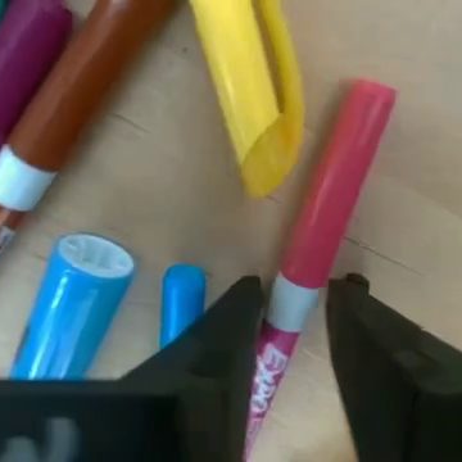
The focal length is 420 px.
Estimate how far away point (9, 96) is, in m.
0.08
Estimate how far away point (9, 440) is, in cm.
3.5
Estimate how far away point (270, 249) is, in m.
0.11
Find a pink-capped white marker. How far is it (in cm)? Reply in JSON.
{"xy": [340, 173], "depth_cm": 9.4}
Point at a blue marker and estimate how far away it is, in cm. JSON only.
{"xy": [90, 271], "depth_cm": 9.2}
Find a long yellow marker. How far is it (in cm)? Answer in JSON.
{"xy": [263, 127], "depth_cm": 8.3}
